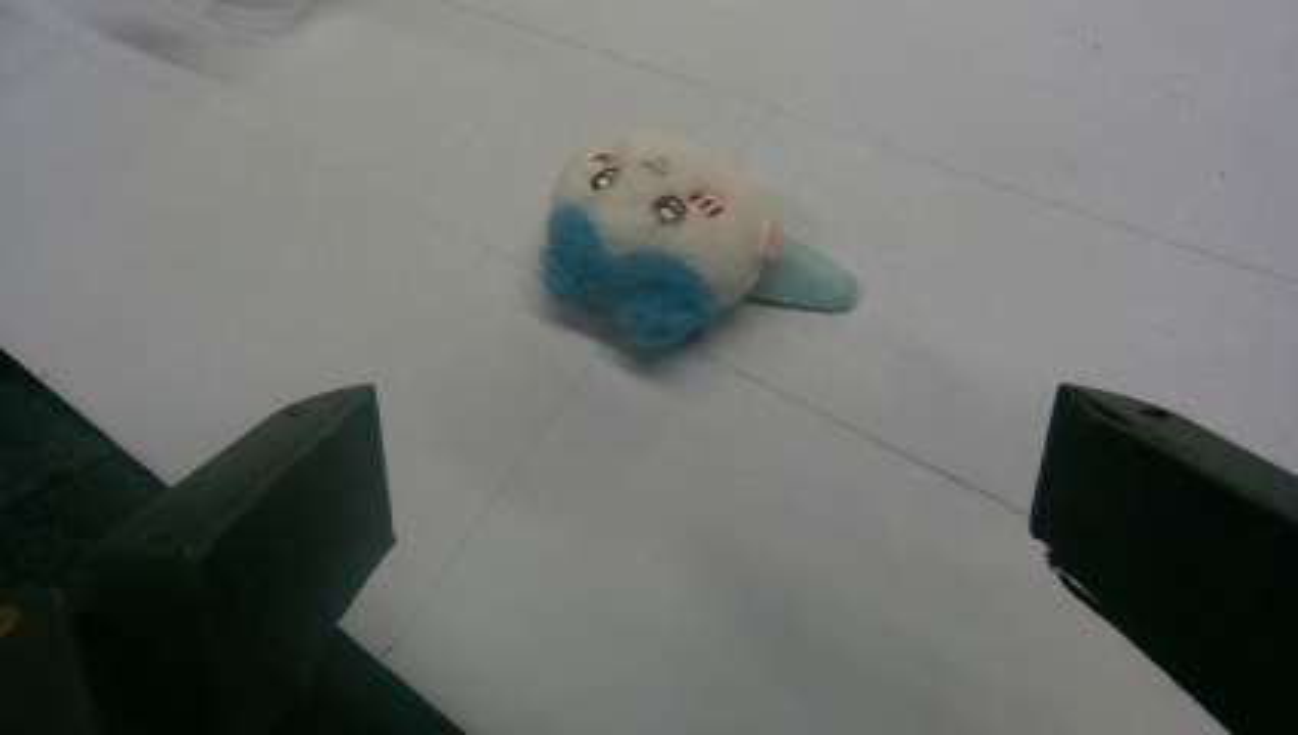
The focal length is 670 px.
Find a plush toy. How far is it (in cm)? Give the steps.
Position in the image: (675, 234)
Opposite edges: (646, 350), (742, 172)
Apparent size = √((742 - 646)² + (350 - 172)²) = 202 px
Actual size ≈ 5.3 cm
Distance from the camera = focal length × actual size / apparent size = 670 × 5.3 / 202 = 17.6 cm
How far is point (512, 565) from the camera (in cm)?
16.6
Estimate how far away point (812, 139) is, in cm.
21.6
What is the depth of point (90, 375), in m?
0.209
